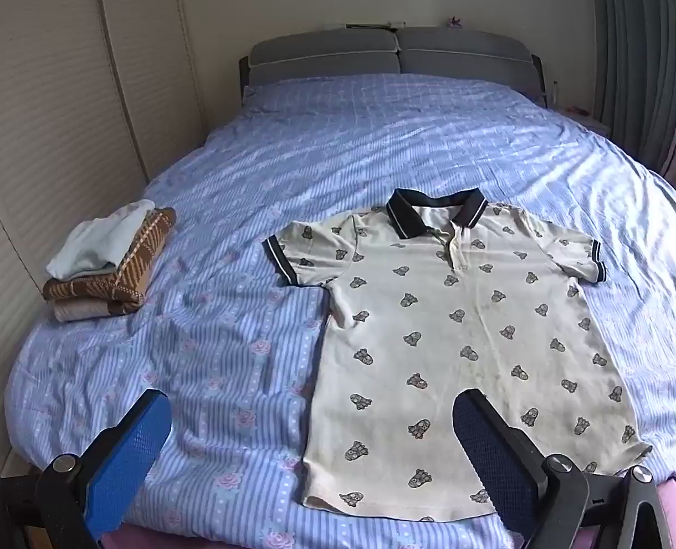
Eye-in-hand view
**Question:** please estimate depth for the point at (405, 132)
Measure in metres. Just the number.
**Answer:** 0.909

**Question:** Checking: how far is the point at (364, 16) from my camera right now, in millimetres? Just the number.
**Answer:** 1741

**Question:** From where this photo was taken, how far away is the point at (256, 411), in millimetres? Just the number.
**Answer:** 316

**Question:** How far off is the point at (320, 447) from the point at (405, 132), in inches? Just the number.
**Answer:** 34.2

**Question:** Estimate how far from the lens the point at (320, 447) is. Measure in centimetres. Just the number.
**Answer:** 28.7

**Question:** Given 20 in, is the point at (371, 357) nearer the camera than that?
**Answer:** yep

